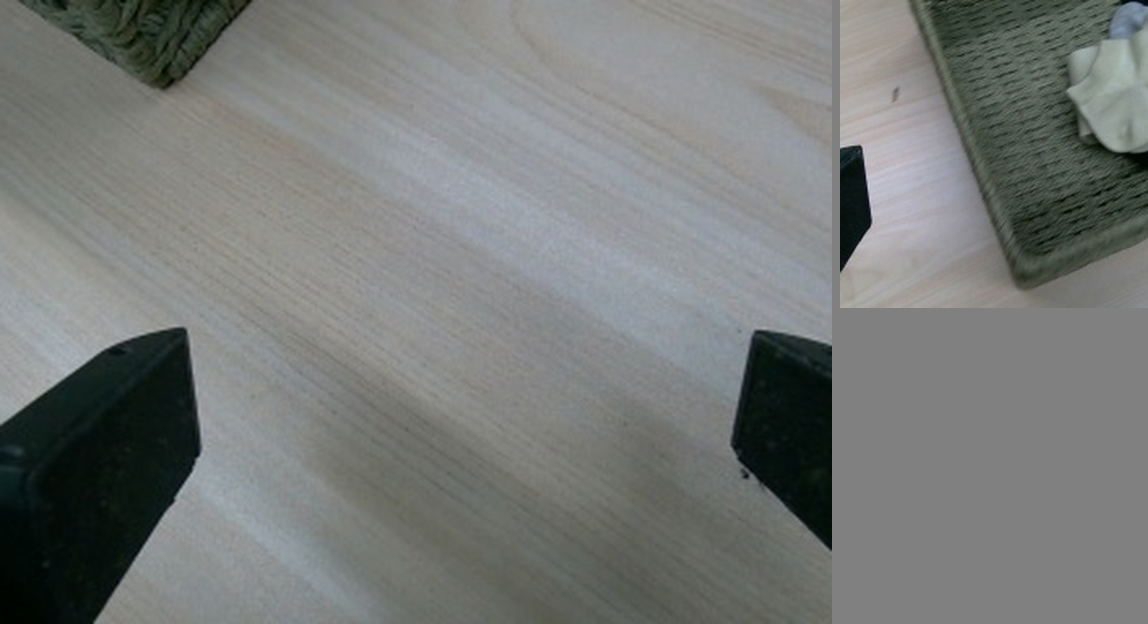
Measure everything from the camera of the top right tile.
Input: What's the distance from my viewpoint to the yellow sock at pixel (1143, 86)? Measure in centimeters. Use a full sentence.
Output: The distance between the lens and the yellow sock at pixel (1143, 86) is 25.5 cm.
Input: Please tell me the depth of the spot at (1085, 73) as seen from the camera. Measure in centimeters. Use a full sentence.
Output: The distance between the lens and the spot at (1085, 73) is 28.1 cm.
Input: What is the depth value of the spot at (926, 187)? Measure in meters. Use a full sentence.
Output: Relative to the camera, the spot at (926, 187) sits at a depth of 0.288 m.
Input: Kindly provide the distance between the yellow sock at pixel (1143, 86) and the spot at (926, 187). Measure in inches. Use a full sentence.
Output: distance from the yellow sock at pixel (1143, 86) to the spot at (926, 187) is roughly 7.3 in
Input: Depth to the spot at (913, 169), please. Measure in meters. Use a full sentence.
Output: The distance between the lens and the spot at (913, 169) is 0.294 m.
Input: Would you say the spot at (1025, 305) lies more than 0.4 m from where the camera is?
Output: no
